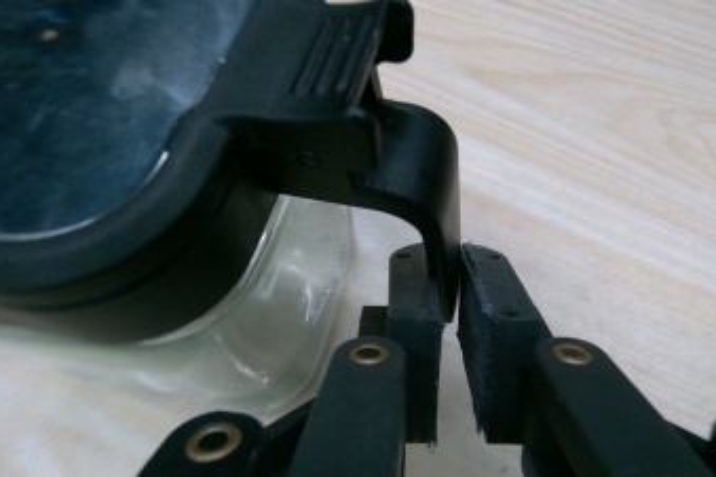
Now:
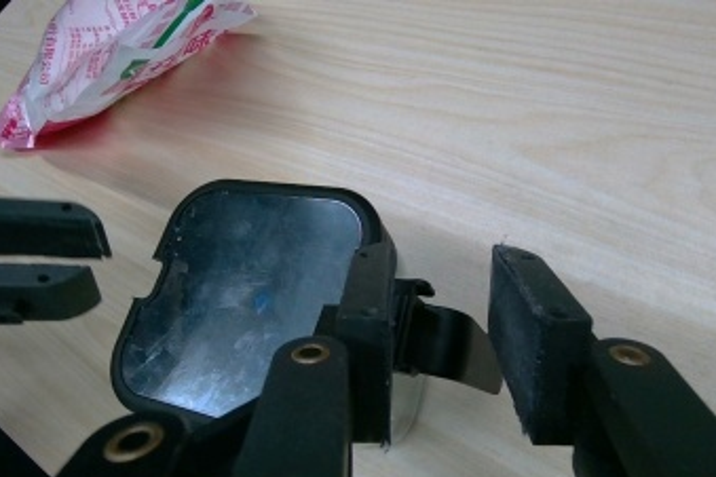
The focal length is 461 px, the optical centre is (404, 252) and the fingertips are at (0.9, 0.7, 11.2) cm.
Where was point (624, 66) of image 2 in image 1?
[584, 11]
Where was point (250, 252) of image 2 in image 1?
out of view
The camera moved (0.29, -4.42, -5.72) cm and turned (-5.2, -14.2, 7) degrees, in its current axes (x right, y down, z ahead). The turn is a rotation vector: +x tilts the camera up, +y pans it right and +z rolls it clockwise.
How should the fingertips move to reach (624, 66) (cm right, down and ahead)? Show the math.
In image 1: (584, 11)
Lens distortion: small
Corrected for the turn = (584, 11) rotated by (5.2, 14.2, -7) degrees = (707, -117)
Disparity in y = -117 - 66 = -183 px
Pixels from centre = -117 - 252 = -369 px
Depth = (focal length * move down - pixels from centre * move ahead) / disparity = (461 * (-4.42) - (-369) * (-5.72)) / (-183) = (-2037.62 - 2110.68) / (-183) = -4148.3 / (-183) = 22.7 cm
Right of the camera ≈ 10.9 cm
Down from the camera ≈ -9.3 cm
Offset = (right, down, depth) - fingertips = (10.9, -9.3, 22.7) - (0.9, 0.7, 11.2) = (10.0, -10.0, 11.5) cm
Would the fingertips close on that exact spot? no
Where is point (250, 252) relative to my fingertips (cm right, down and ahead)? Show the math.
In image 1: out of view, so can't triangulate
Depth by eye ≈ 13.7 cm
Right of the camera = (x - centre x) * depth / focal length = (250 - 404) * 13.7 / 461 = -4.6 cm
Down from the camera = (y - centre y) * depth / focal length = (252 - 252) * 13.7 / 461 = 0.0 cm
Offset = (right, down, depth) - fingertips = (-4.6, 0.0, 13.7) - (0.9, 0.7, 11.2) = (-5.5, -0.7, 2.5) cm
Would the fingertips close on that exact spot? no
